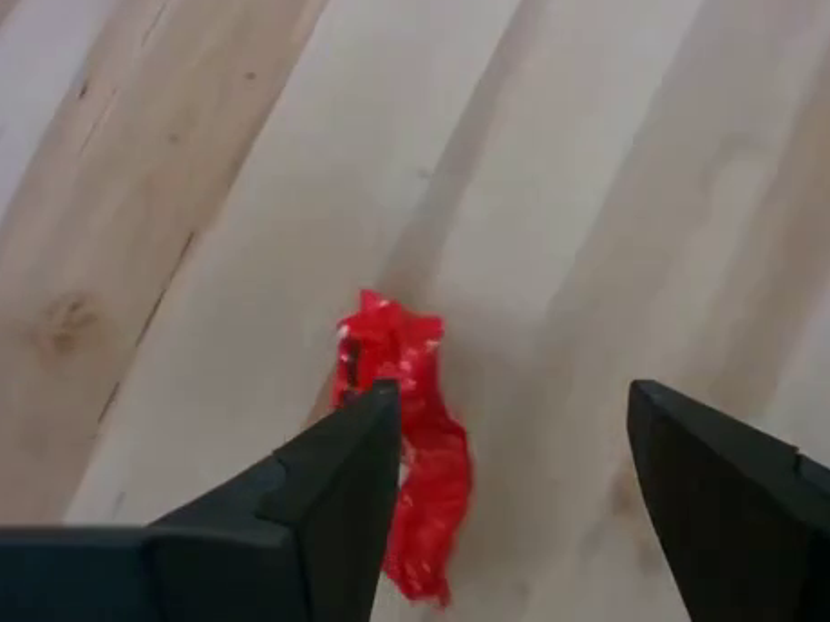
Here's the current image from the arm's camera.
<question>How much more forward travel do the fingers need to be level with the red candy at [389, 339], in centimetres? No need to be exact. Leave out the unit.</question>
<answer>3</answer>
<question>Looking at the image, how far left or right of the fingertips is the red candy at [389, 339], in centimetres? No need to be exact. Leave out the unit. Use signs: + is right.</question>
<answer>-3</answer>
